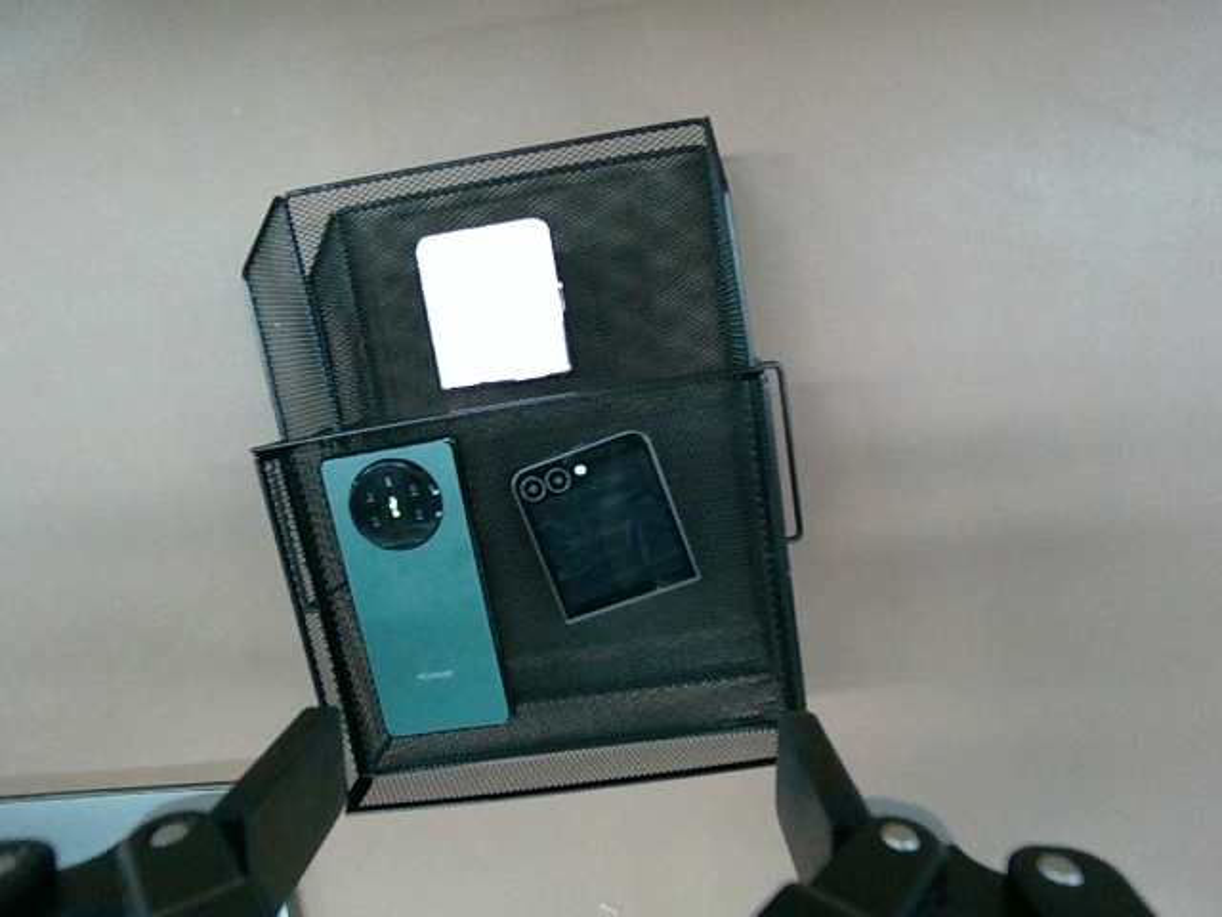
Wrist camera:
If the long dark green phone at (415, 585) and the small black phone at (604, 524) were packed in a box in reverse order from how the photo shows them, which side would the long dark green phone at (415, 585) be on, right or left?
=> Right
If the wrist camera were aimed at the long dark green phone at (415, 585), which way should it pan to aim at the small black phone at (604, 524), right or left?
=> Right
